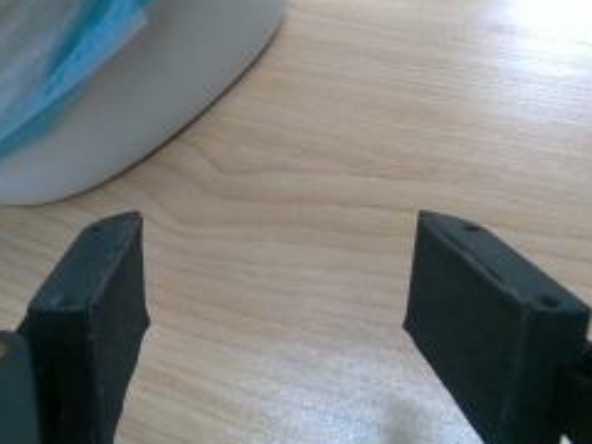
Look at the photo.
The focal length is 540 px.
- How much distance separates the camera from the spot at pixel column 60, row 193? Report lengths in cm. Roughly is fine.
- 18cm, roughly.
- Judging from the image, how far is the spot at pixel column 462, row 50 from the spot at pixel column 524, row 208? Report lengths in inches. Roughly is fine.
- About 3in apart.
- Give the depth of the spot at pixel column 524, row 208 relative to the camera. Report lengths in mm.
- Somewhere near 167mm.
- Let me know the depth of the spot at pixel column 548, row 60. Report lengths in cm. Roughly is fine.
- Looks like 21cm.
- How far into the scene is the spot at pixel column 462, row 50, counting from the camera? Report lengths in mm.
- The spot at pixel column 462, row 50 sits about 218mm away.
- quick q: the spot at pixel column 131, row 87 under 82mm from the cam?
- Nope
